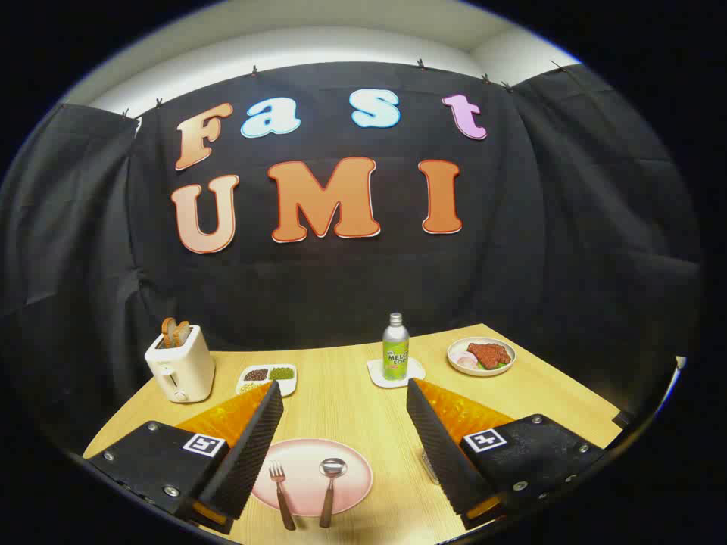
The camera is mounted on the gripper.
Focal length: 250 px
Euclidean the green drink bottle at (395, 348)–the point at (278, 252): 52.1 cm.
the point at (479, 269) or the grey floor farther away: Not in this picture.
the white toaster at (180, 369) to the point at (452, 364) straight line: 64.9 cm.
d(the point at (393, 160), the point at (350, 232)): 34.2 cm.
